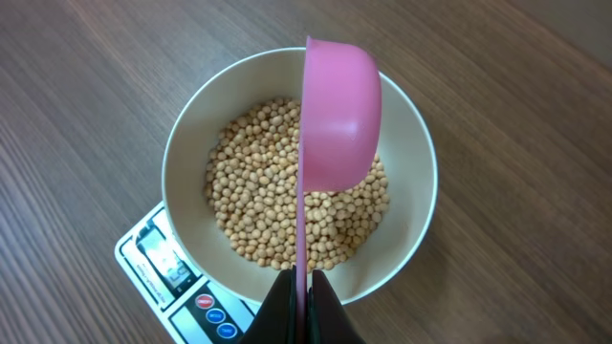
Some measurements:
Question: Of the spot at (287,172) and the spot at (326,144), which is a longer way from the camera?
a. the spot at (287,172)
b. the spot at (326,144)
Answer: a

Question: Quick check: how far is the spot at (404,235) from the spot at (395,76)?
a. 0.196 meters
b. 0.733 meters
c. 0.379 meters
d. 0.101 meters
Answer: a

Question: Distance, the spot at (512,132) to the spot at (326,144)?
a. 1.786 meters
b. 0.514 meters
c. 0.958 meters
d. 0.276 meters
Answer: d

